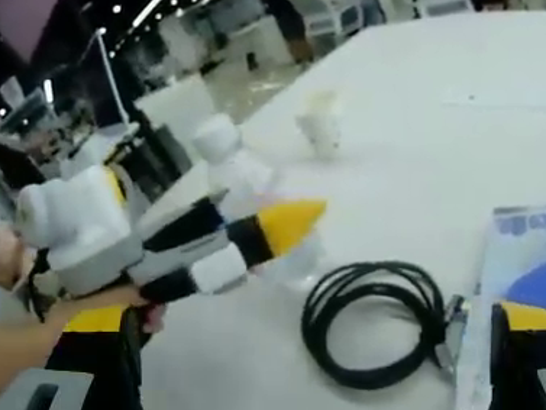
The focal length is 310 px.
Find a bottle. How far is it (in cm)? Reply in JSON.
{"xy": [239, 174], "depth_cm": 21.9}
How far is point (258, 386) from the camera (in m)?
0.210
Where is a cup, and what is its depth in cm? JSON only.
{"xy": [320, 119], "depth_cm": 39.8}
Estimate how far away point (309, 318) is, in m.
0.237
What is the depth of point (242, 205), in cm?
21.9
